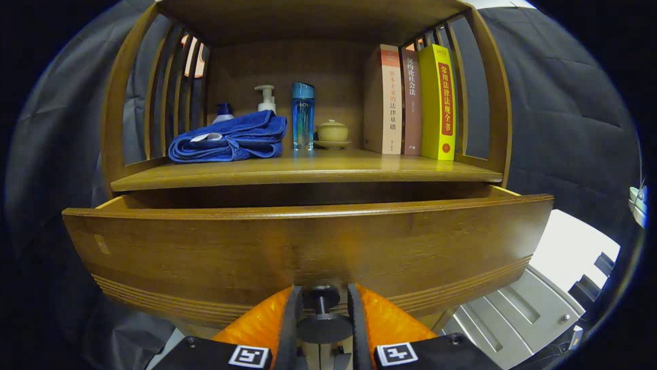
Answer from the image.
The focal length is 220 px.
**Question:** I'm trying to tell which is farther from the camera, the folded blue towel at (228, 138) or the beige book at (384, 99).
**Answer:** beige book

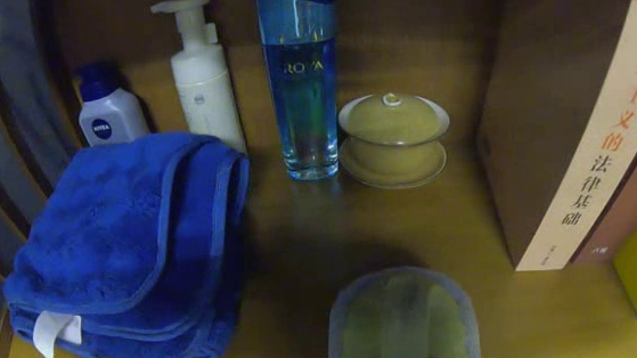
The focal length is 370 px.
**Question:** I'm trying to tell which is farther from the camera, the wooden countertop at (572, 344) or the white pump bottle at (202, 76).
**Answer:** white pump bottle

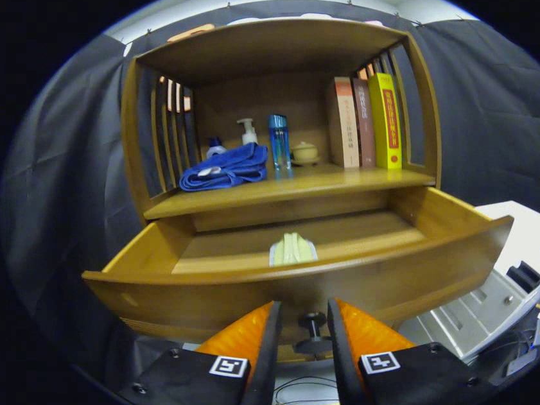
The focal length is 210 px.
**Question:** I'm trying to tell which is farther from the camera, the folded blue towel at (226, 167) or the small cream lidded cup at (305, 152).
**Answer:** small cream lidded cup

